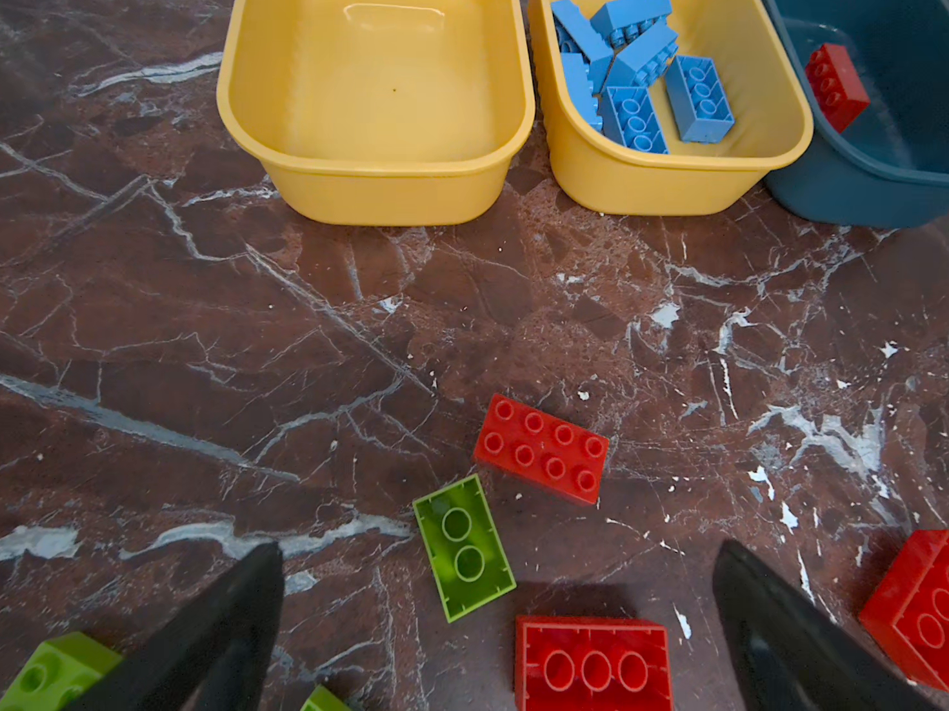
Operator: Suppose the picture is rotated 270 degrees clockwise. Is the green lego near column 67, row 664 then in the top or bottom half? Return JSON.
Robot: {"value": "bottom"}
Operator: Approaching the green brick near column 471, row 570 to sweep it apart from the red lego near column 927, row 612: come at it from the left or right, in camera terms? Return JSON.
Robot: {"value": "right"}
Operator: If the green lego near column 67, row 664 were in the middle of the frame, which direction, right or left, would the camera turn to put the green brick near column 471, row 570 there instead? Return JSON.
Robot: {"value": "right"}
